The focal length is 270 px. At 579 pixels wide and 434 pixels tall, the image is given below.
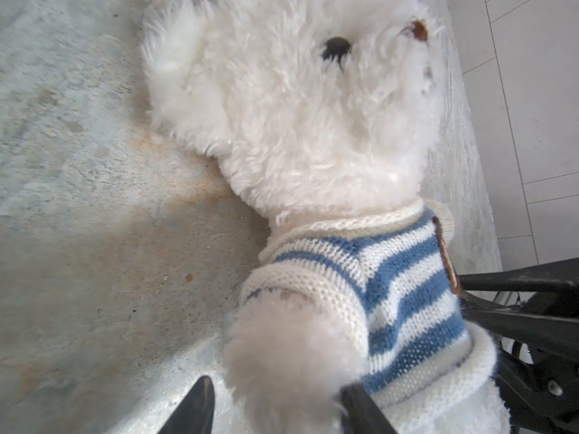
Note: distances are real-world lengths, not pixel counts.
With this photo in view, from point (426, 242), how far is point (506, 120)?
605 mm

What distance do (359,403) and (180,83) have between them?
0.14m

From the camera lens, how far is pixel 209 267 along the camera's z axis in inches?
5.74

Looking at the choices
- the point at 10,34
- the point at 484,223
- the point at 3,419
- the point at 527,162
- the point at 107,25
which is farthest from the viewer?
the point at 527,162

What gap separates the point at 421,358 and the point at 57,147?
0.17 m

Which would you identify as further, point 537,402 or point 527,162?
point 527,162

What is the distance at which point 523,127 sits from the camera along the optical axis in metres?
0.56

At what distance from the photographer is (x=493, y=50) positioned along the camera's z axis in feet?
1.86

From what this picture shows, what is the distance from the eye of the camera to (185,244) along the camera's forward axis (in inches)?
5.48

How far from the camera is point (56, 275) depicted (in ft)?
0.34

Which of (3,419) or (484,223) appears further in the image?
(484,223)

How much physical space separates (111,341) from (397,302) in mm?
121

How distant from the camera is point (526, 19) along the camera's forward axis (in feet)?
1.75

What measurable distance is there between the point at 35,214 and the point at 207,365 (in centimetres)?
10.0

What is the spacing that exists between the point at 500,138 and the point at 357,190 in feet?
2.04

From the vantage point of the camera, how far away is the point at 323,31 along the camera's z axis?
0.407 feet

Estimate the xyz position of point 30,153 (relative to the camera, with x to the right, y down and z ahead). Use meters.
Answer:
(-0.103, -0.024, 0.104)

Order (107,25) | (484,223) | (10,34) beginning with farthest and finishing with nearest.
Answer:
(484,223), (107,25), (10,34)

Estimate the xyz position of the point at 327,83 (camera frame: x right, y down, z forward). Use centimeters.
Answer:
(1.5, -5.2, 11.8)

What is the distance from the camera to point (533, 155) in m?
0.55

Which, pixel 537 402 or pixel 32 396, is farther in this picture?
pixel 537 402

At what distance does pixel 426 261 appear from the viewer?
0.12 meters

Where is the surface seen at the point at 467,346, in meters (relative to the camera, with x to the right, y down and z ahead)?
(0.076, 0.052, 0.117)
